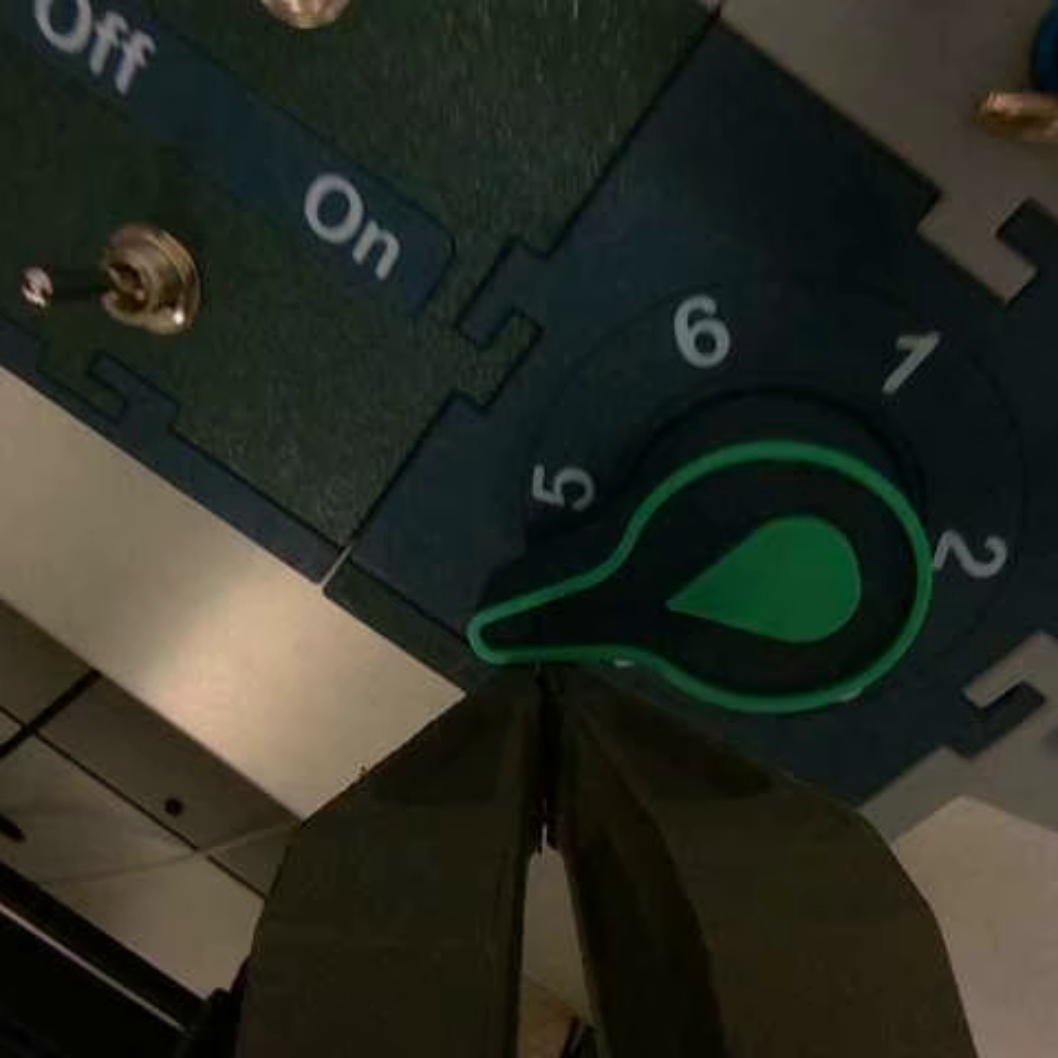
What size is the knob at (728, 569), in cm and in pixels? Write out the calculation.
True size ≈ 5.8 cm
Endpoints: (516, 563), (930, 575)
Size in pixels = √((930 − 516)² + (575 − 563)²) = 414 px
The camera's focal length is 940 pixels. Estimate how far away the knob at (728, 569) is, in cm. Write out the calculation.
Distance from the camera = focal length × true size / size in pixels = 940 × 5.8 / 414 = 13.2 cm
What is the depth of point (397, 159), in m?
0.134
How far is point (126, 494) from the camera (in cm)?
27.8
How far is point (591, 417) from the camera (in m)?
0.144
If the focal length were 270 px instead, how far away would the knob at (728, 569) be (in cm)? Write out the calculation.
Distance from the camera = focal length × true size / size in pixels = 270 × 5.8 / 414 = 3.8 cm
